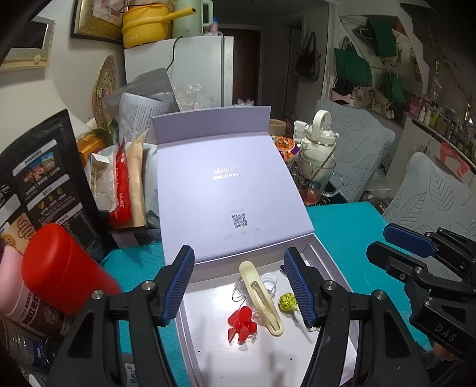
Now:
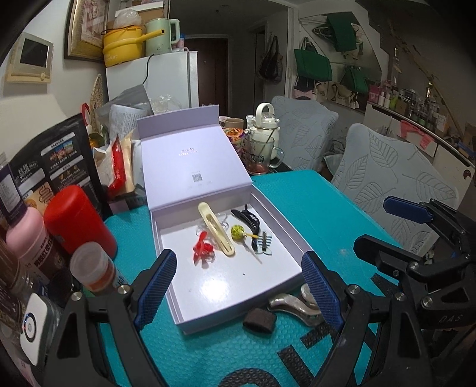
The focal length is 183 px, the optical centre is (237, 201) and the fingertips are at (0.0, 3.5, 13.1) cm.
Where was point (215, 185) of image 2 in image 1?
[266, 235]
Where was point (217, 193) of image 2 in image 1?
[267, 247]
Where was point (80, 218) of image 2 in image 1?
[67, 279]
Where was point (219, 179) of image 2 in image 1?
[271, 226]
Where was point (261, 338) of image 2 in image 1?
out of view
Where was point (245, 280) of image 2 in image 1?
[292, 367]
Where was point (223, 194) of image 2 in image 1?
[275, 247]
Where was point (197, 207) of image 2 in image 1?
[237, 266]
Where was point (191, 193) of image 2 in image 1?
[230, 246]
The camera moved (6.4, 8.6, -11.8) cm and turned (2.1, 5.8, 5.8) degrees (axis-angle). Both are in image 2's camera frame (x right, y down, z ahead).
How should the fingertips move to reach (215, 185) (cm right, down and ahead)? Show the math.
Match in image 1: (266, 235)
Lens distortion: small
With the camera's turn undone = (266, 235) rotated by (-2.1, -5.8, -5.8) degrees = (251, 239)
Disparity in y = 239 − 185 = 54 px
Pixels from centre = 239 − 201 = 38 px
Depth = (focal length × move down − pixels from centre × move ahead) / disparity = (183 × 8.6 − 38 × (-11.8)) / 54 = (1573.8 − (-448.4)) / 54 = 2022.2 / 54 = 37.4 cm
Right of the camera = (x − centre x) × depth / focal length = (215 − 237) × 37.4 / 183 = -4.5 cm
Down from the camera = (y − centre y) × depth / focal length = (185 − 201) × 37.4 / 183 = -3.3 cm
Offset = (right, down, depth) − fingertips = (-4.5, -3.3, 37.4) − (0.0, 3.5, 13.1) = (-4.5, -6.8, 24.3) cm
Would closing now pinch that exact spot? no
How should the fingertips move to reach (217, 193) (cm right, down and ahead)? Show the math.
Match in image 1: (267, 247)
Lens distortion: small
With the camera's turn undone = (267, 247) rotated by (-2.1, -5.8, -5.8) degrees = (253, 251)
Disparity in y = 251 − 193 = 58 px
Pixels from centre = 251 − 201 = 50 px
Depth = (focal length × move down − pixels from centre × move ahead) / disparity = (183 × 8.6 − 50 × (-11.8)) / 58 = (1573.8 − (-590)) / 58 = 2163.8 / 58 = 37.3 cm
Right of the camera = (x − centre x) × depth / focal length = (217 − 237) × 37.3 / 183 = -4.1 cm
Down from the camera = (y − centre y) × depth / focal length = (193 − 201) × 37.3 / 183 = -1.6 cm
Offset = (right, down, depth) − fingertips = (-4.1, -1.6, 37.3) − (0.0, 3.5, 13.1) = (-4.1, -5.1, 24.2) cm
Would closing now pinch that exact spot? no
